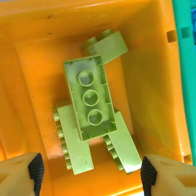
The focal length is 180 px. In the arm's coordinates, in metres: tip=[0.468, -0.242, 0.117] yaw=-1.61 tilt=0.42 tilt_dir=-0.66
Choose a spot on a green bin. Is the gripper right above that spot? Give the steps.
Green bin: at (191, 77)
Going straight down, the gripper lands at: (75, 132)
Offset right in the picture ≈ 0.072 m
Offset up in the picture ≈ 0.044 m
Picture right, in the arm's axes = (cos(yaw), sin(yaw)) = (cos(-1.61), sin(-1.61)) = (-0.039, -0.999)
Picture up, in the arm's axes = (-sin(yaw), cos(yaw)) = (0.999, -0.039)
Move = offset right * picture right + offset up * picture up = 0.072 * (-0.039, -0.999) + 0.044 * (0.999, -0.039) = (0.041, -0.074) m
Target = tip + move = (0.468, -0.242) + (0.041, -0.074) = (0.509, -0.316) m
Distance to move = sqrt(0.041^2 + (-0.074)^2) = 0.085 m
Lined up (within 0.02 m)? 0.085 >= 0.02, so no
